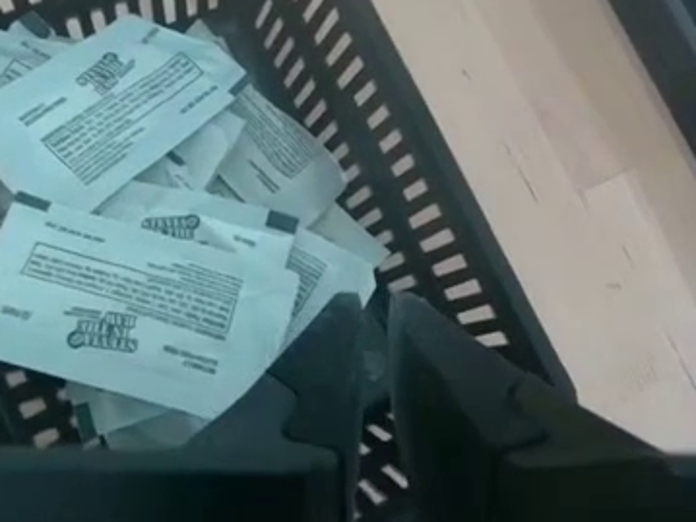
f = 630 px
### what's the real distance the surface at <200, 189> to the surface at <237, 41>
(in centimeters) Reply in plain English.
6.7cm or so.

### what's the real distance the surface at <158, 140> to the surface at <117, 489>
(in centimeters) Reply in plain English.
12.1cm or so.

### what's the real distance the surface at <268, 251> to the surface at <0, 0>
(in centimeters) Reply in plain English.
9.2cm or so.

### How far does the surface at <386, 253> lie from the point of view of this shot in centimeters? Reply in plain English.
I'd estimate 16.8cm.

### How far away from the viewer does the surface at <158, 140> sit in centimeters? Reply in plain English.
I'd say 14.4cm.

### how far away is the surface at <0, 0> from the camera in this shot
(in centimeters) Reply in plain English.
About 14.7cm from the camera.

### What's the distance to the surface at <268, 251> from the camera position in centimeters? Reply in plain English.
That's 14.1cm.

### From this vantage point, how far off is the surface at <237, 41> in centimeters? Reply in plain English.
I'd estimate 19.2cm.

